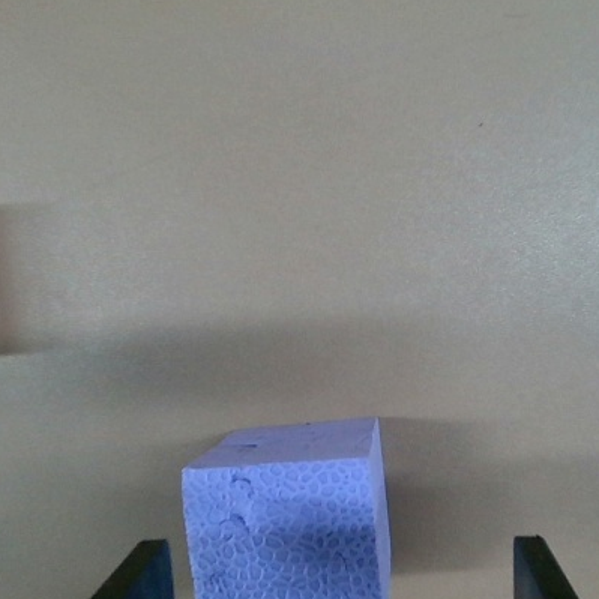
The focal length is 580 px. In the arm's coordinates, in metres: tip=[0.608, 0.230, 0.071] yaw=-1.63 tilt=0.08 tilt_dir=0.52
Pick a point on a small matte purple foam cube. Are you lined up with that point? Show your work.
Small matte purple foam cube: pixel (284, 503)
Going straight down, the gripper lands at: (349, 527)
Gap right in the image: about -0.020 m
Gap up in the image: about 0.008 m
Image right, in the arm's axes = (cos(yaw), sin(yaw)) = (cos(-1.63), sin(-1.63)) = (-0.059, -0.998)
Image up, in the arm's axes = (-sin(yaw), cos(yaw)) = (0.998, -0.059)
Move = gap right * image right + gap up * image up = -0.020 * (-0.059, -0.998) + 0.008 * (0.998, -0.059) = (0.009, 0.019) m
Goal = tip + move = (0.608, 0.230) + (0.009, 0.019) = (0.617, 0.249) m
Length of the move = sqrt(0.009^2 + 0.019^2) = 0.021 m
Lined up (within 0.02 m)? 0.021 >= 0.02, so no
